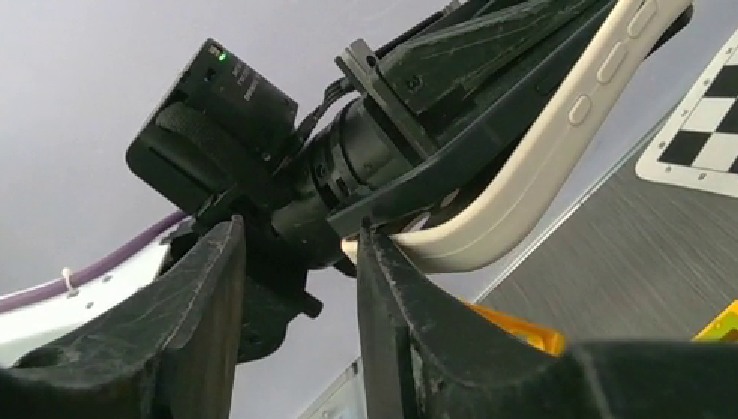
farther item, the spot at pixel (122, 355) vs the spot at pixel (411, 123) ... The spot at pixel (411, 123)
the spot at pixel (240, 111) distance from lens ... 28.1 centimeters
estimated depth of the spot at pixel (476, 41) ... 19.3 centimeters
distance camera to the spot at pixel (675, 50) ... 69.1 centimeters
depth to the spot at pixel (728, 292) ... 49.3 centimeters
